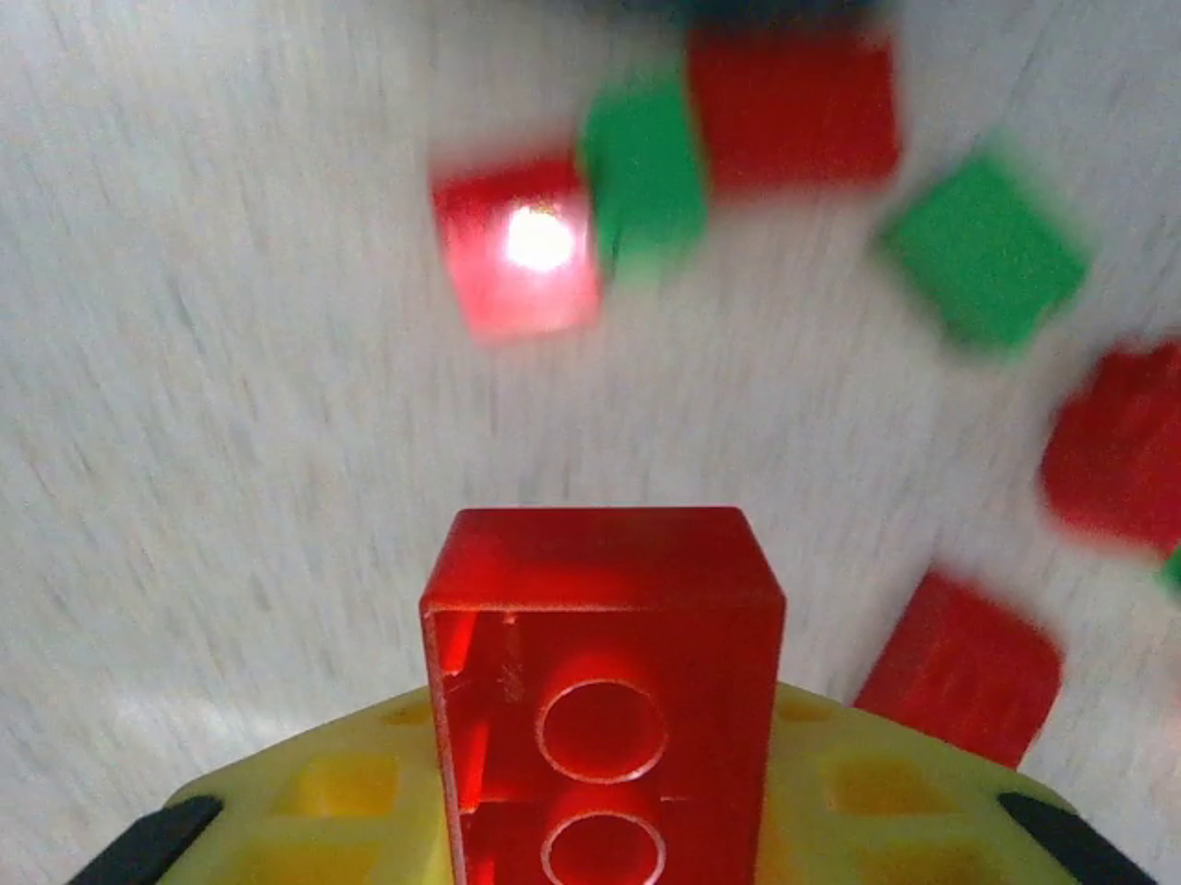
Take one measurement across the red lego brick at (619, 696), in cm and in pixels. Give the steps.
Real span ~ 2.9 cm
Opposite edges: (432, 696), (772, 696)
Span in the image = 772 - 432 = 340 px
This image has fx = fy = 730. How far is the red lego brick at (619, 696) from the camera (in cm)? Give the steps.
Distance = focal length * real span / span in the image = 730 * 2.9 / 340 = 6.2 cm
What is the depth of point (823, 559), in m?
0.18
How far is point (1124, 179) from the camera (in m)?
0.18
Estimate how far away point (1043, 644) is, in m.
0.17
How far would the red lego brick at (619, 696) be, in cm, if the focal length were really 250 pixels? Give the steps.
Distance = focal length * real span / span in the image = 250 * 2.9 / 340 = 2.1 cm
